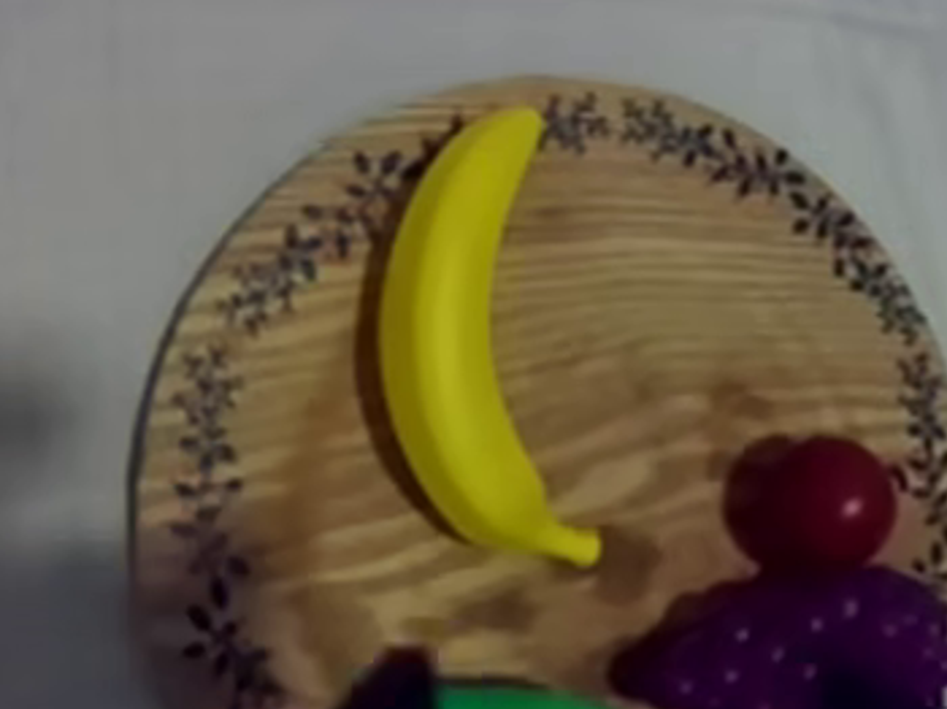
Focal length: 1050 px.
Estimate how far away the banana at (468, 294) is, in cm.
34.1
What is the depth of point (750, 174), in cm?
39.7
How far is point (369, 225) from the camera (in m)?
0.34
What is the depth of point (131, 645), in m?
0.31
